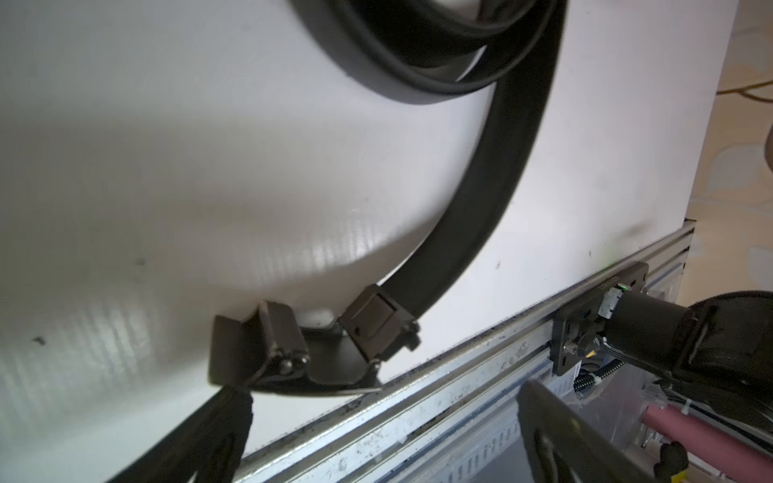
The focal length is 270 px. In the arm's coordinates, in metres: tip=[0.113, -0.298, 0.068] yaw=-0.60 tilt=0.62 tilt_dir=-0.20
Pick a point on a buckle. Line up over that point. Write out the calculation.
Buckle: at (373, 321)
Going straight down, the gripper lands at: (327, 321)
Gap right in the image: about 0.015 m
Gap up in the image: about 0.005 m
Image right, in the arm's axes = (cos(yaw), sin(yaw)) = (cos(-0.60), sin(-0.60)) = (0.825, -0.565)
Image up, in the arm's axes = (-sin(yaw), cos(yaw)) = (0.565, 0.825)
Move = gap right * image right + gap up * image up = 0.015 * (0.825, -0.565) + 0.005 * (0.565, 0.825) = (0.015, -0.004) m
New position = tip + move = (0.113, -0.298) + (0.015, -0.004) = (0.128, -0.302) m
Length of the move = sqrt(0.015^2 + (-0.004)^2) = 0.016 m
Lined up before the move (within 0.02 m)? 0.016 < 0.02, so yes
